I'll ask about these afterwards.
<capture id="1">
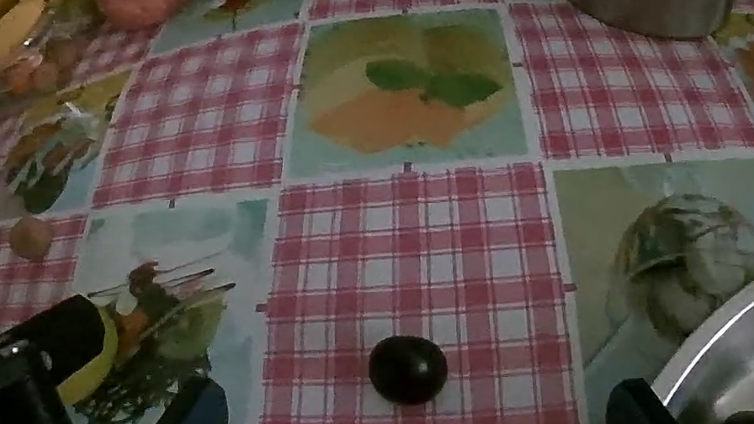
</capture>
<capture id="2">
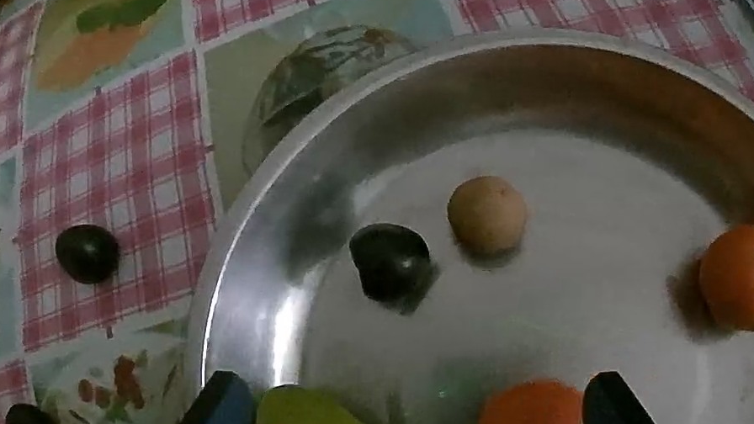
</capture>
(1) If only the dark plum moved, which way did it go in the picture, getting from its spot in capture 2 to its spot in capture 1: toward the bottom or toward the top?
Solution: toward the bottom
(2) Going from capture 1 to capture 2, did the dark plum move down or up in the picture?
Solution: up
